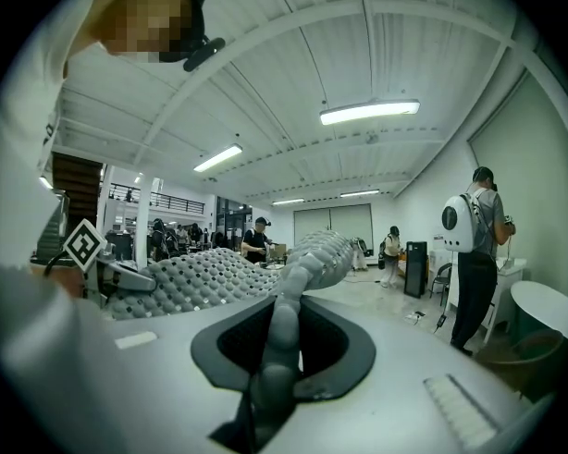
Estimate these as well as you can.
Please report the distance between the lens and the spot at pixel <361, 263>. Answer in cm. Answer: Approximately 400.2 cm
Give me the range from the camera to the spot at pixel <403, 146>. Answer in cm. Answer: Approximately 184.4 cm
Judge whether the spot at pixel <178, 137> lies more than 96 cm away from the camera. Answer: Yes
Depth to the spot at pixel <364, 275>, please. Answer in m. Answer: Approximately 3.607 m
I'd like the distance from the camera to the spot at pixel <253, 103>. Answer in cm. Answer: Approximately 131.7 cm
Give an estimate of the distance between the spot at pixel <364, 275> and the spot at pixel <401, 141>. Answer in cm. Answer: Approximately 345.6 cm
